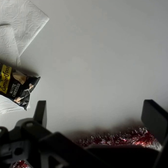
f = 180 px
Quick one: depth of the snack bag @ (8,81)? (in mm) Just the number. 518
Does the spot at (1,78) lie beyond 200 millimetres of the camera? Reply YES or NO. YES.
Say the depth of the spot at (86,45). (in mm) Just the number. 621
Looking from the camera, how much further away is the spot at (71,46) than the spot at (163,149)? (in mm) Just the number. 517
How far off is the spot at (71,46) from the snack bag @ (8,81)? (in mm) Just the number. 238
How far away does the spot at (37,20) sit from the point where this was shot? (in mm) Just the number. 568
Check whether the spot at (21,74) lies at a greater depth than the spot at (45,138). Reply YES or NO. YES.
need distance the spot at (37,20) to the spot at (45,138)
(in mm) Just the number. 546
